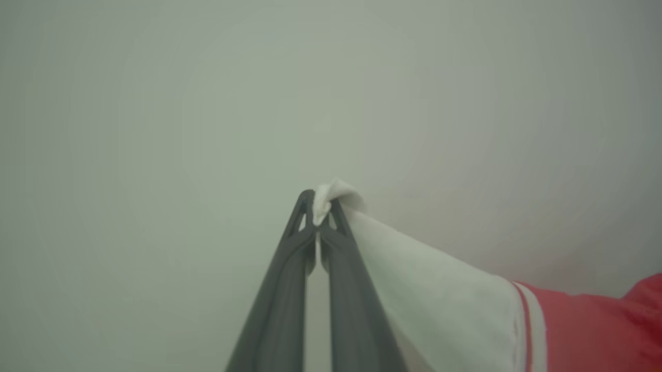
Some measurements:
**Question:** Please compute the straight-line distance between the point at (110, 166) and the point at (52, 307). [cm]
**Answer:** 16.9 cm

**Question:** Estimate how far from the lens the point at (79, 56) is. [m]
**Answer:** 0.209 m

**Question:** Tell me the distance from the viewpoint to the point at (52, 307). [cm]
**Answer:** 24.2 cm

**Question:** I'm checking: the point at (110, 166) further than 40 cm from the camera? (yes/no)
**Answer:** No

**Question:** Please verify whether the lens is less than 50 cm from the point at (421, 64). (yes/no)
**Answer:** Yes

